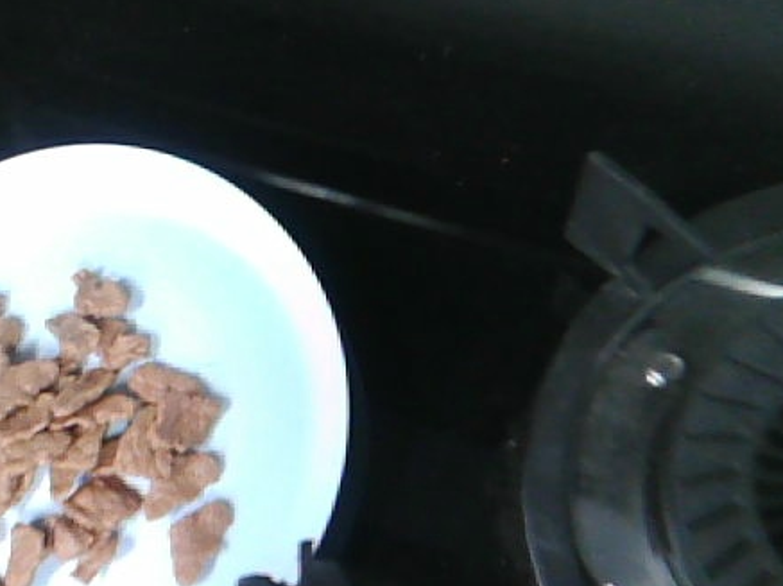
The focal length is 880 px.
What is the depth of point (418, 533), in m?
0.264
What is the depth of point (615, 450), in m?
0.248
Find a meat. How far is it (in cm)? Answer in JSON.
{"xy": [197, 534], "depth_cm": 27.4}
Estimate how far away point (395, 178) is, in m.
0.292
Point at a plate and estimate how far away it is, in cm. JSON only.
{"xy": [233, 307], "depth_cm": 28.5}
